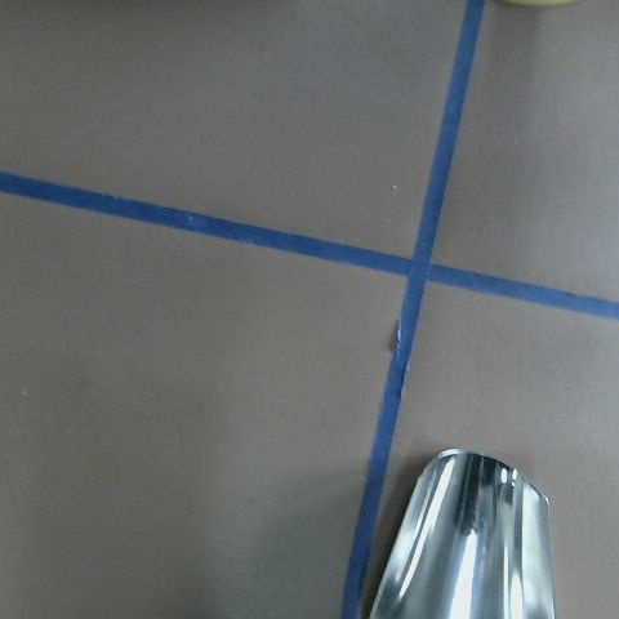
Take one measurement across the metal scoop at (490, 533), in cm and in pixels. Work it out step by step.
Physical size ≈ 8.2 cm
Edges: (397, 533), (548, 533)
Size in pixels = 548 - 397 = 151 px
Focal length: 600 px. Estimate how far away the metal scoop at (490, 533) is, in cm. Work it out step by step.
Depth = focal length · physical size / size in pixels = 600 · 8.2 / 151 = 32.6 cm
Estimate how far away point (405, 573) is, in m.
0.305
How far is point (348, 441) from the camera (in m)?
0.315
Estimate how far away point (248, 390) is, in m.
0.309
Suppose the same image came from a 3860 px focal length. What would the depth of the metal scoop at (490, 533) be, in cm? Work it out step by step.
Depth = focal length · physical size / size in pixels = 3860 · 8.2 / 151 = 209.6 cm
